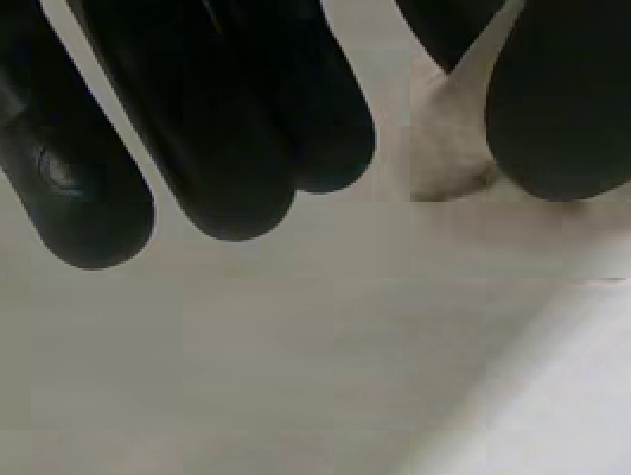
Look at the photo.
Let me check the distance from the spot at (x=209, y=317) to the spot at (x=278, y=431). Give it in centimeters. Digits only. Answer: 8.0
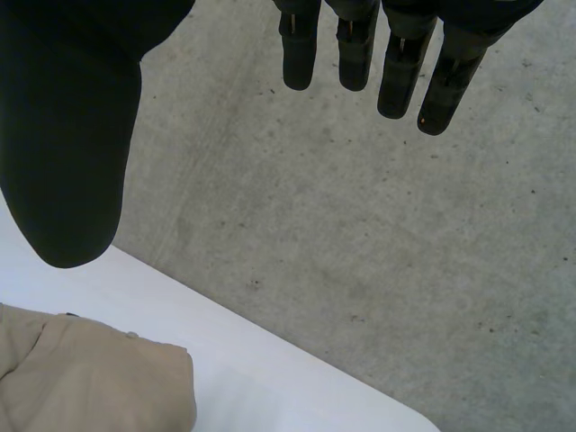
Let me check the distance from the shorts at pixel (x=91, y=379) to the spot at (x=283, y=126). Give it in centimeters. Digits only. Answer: 50.9
